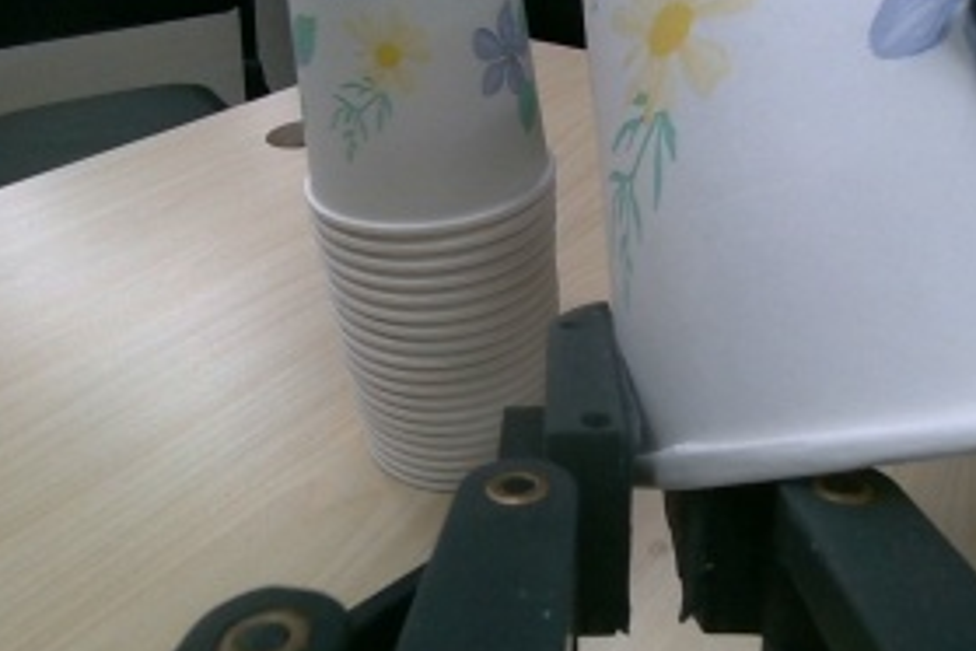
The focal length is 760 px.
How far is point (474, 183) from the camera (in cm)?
19.6
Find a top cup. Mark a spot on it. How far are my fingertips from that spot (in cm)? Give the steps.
Where the fingertips would meet: at (628, 369), depth ≈ 11.4 cm
Top cup: at (425, 152), depth ≈ 18.7 cm
Forward = object depth − fingertip depth = 18.7 − 11.4 = 7.3 cm
Right of the fingertips ≈ -4.4 cm
Down from the fingertips ≈ -4.9 cm
Straight-line distance = √(forward² + right² + down²) = √(7.3² + (-4.4)² + (-4.9)²) = 9.8 cm
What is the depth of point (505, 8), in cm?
18.5
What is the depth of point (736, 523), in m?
0.08
